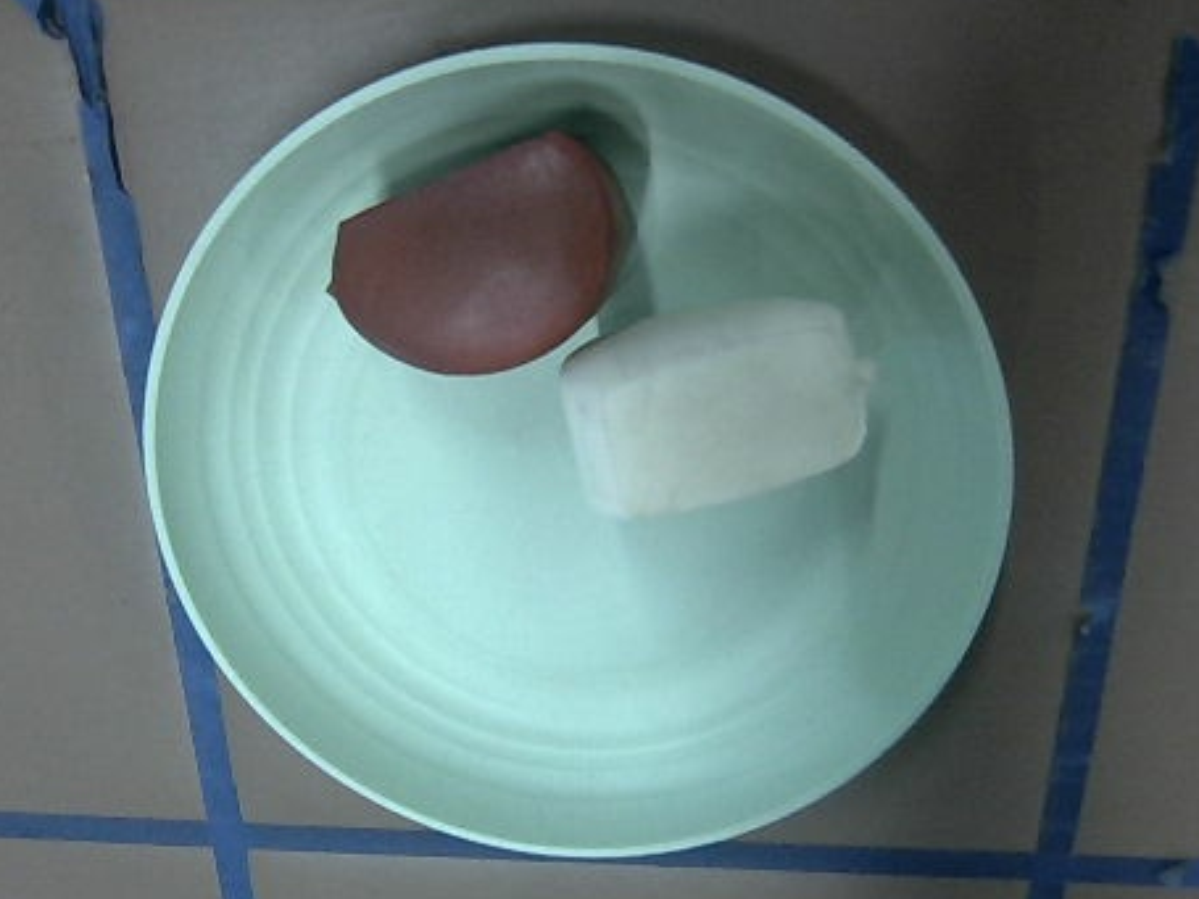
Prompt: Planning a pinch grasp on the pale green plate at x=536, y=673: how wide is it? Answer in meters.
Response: Approx. 0.194 meters

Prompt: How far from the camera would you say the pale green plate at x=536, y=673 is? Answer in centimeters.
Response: Approx. 32.6 centimeters

